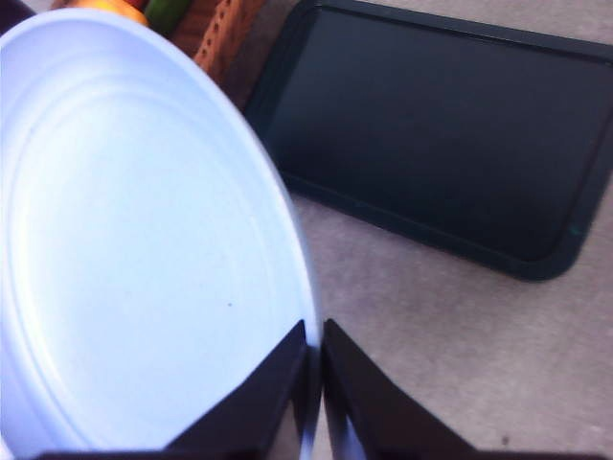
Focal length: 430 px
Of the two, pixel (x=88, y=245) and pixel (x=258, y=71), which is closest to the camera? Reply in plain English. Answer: Looking at pixel (x=88, y=245) and pixel (x=258, y=71), the camera sits closer to pixel (x=88, y=245).
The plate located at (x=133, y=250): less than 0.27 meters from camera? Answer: Yes
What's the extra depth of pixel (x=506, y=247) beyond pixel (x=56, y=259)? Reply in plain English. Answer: Compared with pixel (x=56, y=259), pixel (x=506, y=247) is farther from the lens by 0.098 meters.
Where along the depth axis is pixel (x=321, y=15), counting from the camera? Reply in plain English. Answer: The picture puts pixel (x=321, y=15) at a depth of 0.365 meters.
